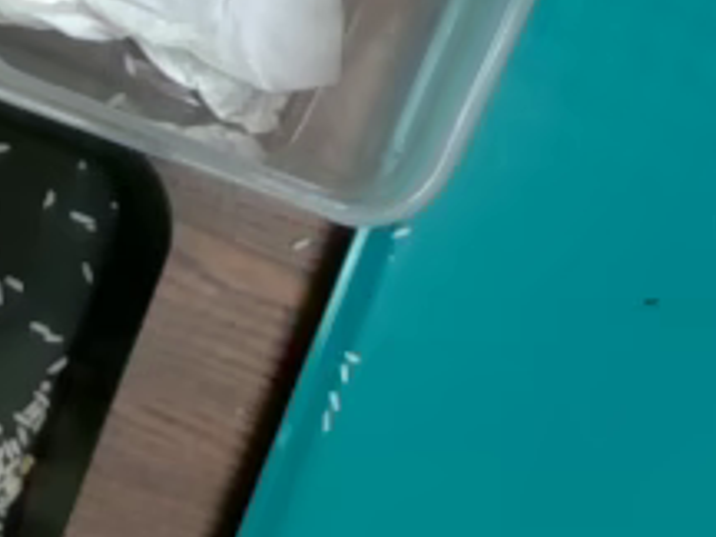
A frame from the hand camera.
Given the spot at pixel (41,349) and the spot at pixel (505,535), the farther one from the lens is the spot at pixel (505,535).
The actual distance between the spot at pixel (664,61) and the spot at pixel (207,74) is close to 15.4 centimeters.
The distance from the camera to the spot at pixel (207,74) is 28.5 centimeters.
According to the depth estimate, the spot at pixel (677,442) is 37.8 centimeters from the camera.
